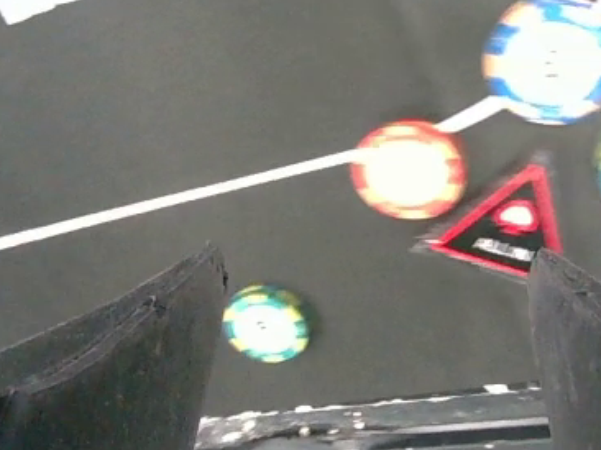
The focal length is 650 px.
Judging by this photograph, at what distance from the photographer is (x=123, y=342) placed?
0.10 meters

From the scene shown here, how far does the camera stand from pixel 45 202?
328mm

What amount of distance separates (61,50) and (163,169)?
65 mm

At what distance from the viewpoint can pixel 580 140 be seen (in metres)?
0.23

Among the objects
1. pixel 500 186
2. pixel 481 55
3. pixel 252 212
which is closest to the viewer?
pixel 481 55

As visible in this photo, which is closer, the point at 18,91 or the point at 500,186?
the point at 500,186

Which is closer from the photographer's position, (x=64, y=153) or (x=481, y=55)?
(x=481, y=55)

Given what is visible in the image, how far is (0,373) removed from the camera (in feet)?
0.28

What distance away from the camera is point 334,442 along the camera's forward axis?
368 mm

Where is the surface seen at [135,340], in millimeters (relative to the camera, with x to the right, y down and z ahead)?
(-25, 17, 102)

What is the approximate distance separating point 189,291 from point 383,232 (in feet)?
0.53

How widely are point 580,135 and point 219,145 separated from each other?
0.487 ft

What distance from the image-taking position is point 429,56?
0.23 metres

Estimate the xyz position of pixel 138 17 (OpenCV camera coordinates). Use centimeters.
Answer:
(-6.4, -8.3, 26.1)

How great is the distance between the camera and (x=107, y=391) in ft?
0.31

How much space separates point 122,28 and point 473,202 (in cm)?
15.9

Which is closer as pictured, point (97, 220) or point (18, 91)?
point (18, 91)

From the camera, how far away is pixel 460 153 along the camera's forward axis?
0.25 metres

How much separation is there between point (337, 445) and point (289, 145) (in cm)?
18.6

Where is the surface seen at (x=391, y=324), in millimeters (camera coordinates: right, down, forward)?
(43, 46, 304)

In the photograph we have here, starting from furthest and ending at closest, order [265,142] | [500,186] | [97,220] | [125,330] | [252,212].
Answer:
1. [97,220]
2. [252,212]
3. [265,142]
4. [500,186]
5. [125,330]

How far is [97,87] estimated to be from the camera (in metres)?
0.28

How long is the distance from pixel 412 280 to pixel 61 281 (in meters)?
0.19
